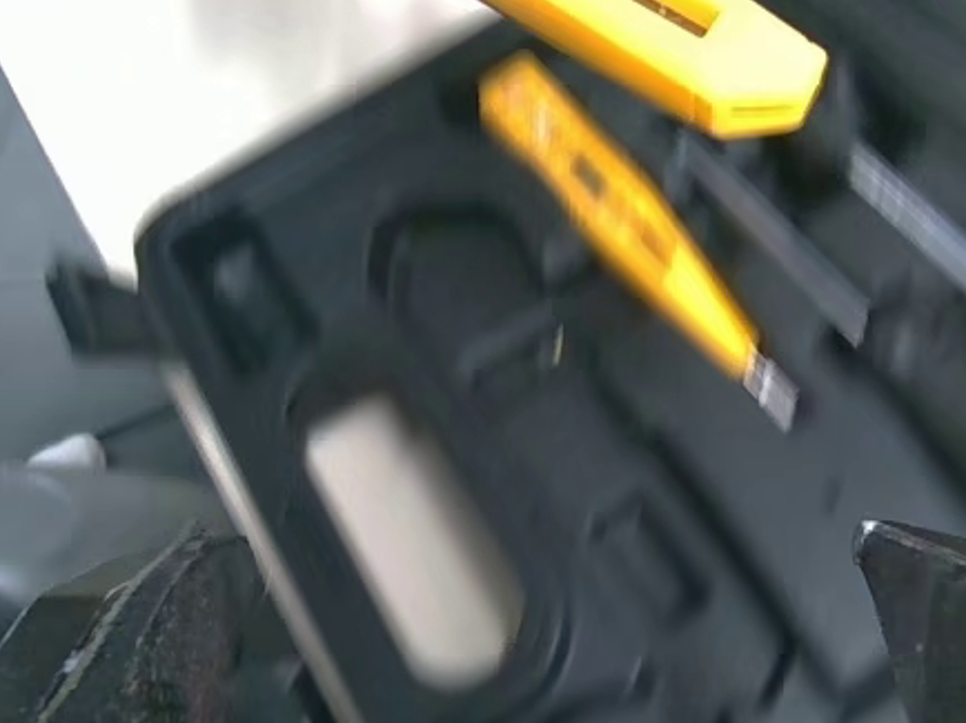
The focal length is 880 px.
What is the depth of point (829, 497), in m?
0.176
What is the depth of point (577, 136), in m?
0.226
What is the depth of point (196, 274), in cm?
23.8
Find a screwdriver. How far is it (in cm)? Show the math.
Pixel: (619, 210)
Edge pixels: (616, 270), (676, 216)
Span in pixels = √((676 - 616)² + (270 - 216)²) = 81 px
True span ≈ 1.9 cm
Distance = focal length × true span / span in pixels = 880 × 1.9 / 81 = 20.6 cm
